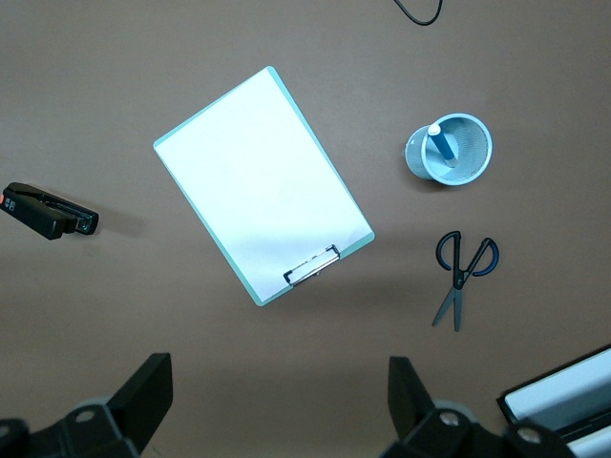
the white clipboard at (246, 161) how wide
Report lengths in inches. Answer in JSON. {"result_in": 8.7}
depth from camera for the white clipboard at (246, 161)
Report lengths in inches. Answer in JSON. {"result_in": 22.5}
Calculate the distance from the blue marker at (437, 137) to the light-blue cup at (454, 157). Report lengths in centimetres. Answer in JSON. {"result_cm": 9.4}
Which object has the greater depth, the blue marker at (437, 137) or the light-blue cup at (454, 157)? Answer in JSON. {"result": "light-blue cup"}
